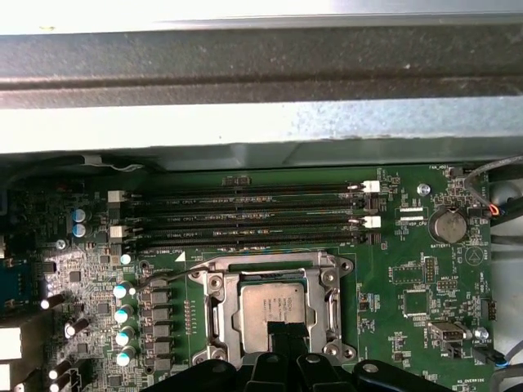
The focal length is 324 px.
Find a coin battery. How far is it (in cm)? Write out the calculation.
Pixel: (446, 223)
Edges: (428, 222), (467, 227)
Span in pixels = sqrt((467 - 428)^2 + (227 - 222)^2) = 39 px
True span: about 2.4 cm
Depth = focal length * true span / span in pixels = 324 * 2.4 / 39 = 19.9 cm
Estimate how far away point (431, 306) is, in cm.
20.6
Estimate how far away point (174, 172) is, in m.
0.201
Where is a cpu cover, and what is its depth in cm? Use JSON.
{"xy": [226, 315], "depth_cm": 19.5}
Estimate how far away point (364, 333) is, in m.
0.205
